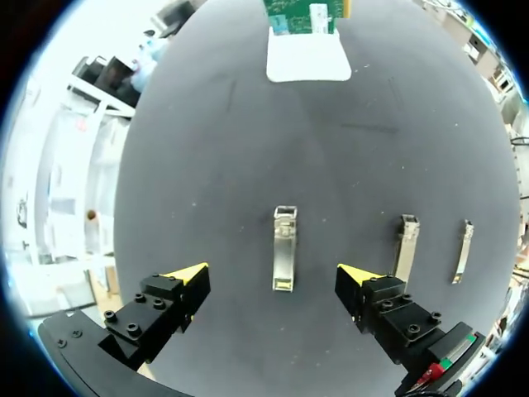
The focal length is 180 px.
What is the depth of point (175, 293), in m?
0.06
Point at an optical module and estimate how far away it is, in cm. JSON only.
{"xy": [283, 247], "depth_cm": 11.9}
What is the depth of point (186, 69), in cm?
16.9
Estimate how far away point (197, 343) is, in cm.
13.0
